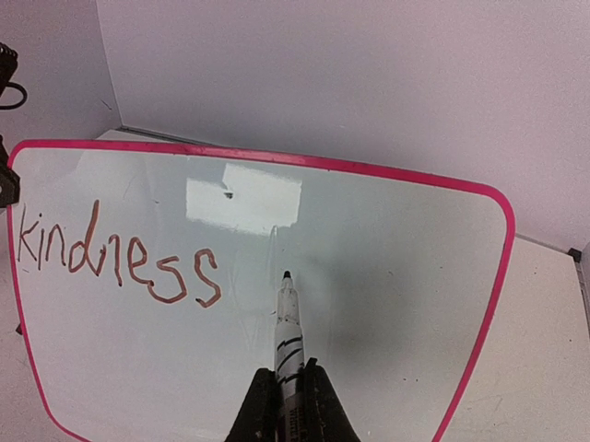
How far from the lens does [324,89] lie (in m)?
0.516

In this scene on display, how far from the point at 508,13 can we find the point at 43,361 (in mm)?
663

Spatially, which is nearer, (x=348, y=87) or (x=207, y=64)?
(x=348, y=87)

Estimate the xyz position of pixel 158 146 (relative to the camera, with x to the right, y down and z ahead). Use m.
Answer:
(-0.072, -0.042, 0.164)

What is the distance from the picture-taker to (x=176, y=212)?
168mm

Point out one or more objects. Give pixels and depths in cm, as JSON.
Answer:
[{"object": "marker", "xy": [289, 331], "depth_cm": 10.7}]

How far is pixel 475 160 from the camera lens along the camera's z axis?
1.526ft

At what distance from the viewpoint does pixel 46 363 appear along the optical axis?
20.1 centimetres

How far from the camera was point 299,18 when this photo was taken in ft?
1.463

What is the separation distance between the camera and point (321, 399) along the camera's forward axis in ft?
0.236

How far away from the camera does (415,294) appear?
160mm

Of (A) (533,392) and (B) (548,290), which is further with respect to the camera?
(B) (548,290)

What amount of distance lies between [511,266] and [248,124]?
1.836 ft

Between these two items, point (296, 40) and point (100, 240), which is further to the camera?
point (296, 40)

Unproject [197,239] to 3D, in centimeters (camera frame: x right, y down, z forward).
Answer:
(-4.9, 1.0, 16.9)

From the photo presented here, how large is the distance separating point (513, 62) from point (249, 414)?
510mm

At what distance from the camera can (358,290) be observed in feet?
0.536

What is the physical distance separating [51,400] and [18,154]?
22.3 cm
